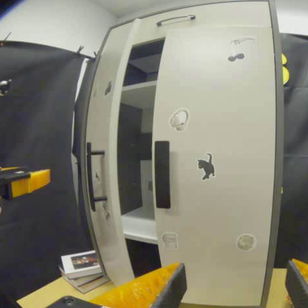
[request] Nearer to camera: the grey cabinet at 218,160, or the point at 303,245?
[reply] The grey cabinet at 218,160
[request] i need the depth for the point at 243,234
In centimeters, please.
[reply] 35.7 cm
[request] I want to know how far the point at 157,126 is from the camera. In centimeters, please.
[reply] 42.7 cm
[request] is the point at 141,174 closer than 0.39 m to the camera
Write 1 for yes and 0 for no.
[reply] 0
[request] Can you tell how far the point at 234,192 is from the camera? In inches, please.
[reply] 14.4 in
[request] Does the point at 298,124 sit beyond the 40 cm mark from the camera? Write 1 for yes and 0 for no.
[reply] 1
